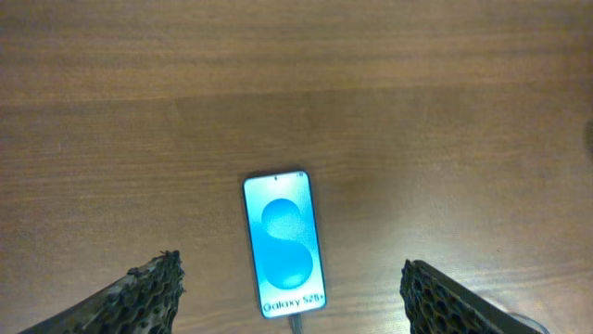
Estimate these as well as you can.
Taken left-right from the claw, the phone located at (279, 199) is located two centimetres to the left.
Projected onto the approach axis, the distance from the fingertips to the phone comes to twenty-one centimetres.
